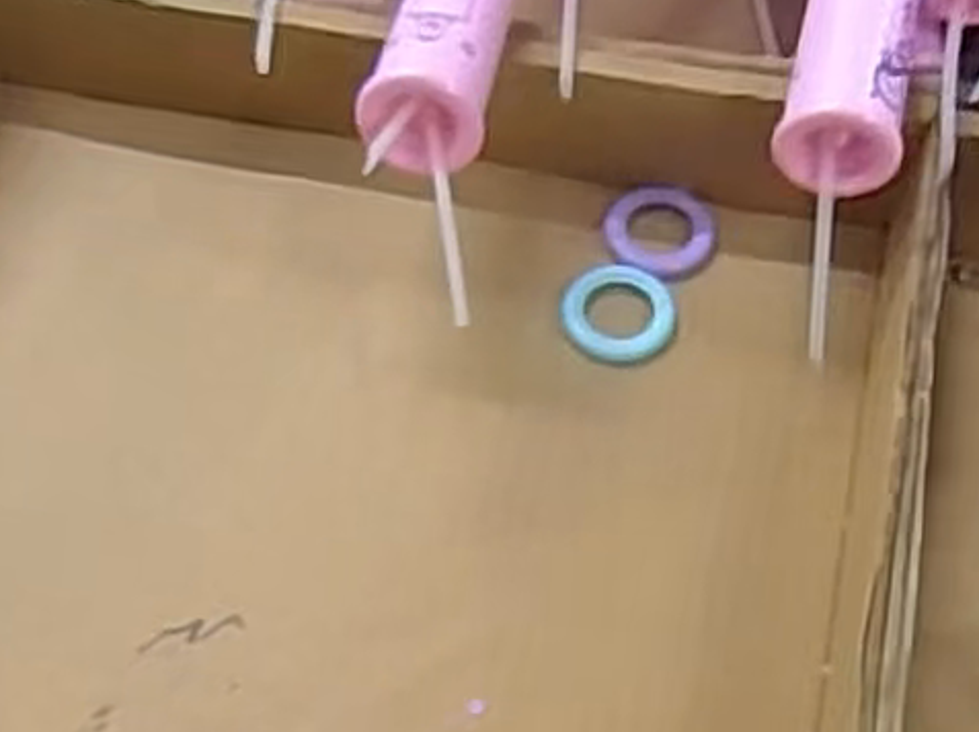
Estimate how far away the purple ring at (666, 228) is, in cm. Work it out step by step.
Edges: (601, 234), (718, 234)
True span: about 4.1 cm
Span in pixels = 718 - 601 = 117 px
Focal length: about 1410 px
Distance = focal length * true span / span in pixels = 1410 * 4.1 / 117 = 49.4 cm
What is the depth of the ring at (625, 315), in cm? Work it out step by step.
Edges: (558, 315), (678, 315)
True span: about 4.0 cm
Span in pixels = 678 - 558 = 120 px
Distance = focal length * true span / span in pixels = 1410 * 4.0 / 120 = 47.0 cm
